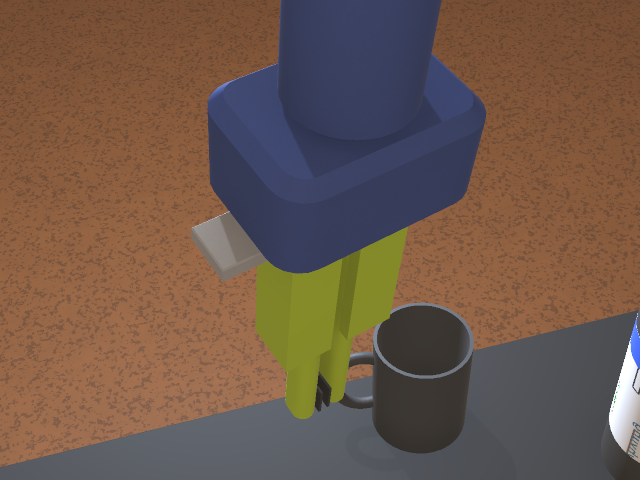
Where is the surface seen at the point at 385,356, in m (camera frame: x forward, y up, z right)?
(0.849, -0.099, 0.056)

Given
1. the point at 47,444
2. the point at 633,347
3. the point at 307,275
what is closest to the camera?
the point at 307,275

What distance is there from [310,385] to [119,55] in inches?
84.41

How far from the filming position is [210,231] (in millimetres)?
306

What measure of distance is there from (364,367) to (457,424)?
863 mm

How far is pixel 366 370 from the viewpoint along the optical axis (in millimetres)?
1686

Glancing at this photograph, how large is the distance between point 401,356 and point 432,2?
640 millimetres

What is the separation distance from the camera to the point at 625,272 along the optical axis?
72.45 inches

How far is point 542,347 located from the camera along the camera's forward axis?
3.010 feet

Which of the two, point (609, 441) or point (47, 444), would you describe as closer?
point (609, 441)

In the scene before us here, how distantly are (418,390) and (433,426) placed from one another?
0.164ft

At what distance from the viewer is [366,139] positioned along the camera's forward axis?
274 mm

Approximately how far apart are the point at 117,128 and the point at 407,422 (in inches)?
60.59

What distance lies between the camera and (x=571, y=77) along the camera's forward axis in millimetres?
2305

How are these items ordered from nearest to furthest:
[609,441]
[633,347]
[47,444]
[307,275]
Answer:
[307,275] → [633,347] → [609,441] → [47,444]

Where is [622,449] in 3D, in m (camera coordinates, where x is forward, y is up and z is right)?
(0.787, -0.166, 0.239)

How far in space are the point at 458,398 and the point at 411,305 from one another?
0.085 m

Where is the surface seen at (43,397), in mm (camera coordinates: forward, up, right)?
(1661, -263, -462)

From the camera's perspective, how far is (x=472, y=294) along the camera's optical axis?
5.935ft

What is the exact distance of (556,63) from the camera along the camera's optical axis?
2.349m

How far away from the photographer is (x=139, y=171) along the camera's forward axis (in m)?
2.091

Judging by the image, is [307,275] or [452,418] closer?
[307,275]

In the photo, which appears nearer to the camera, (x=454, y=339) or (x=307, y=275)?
(x=307, y=275)
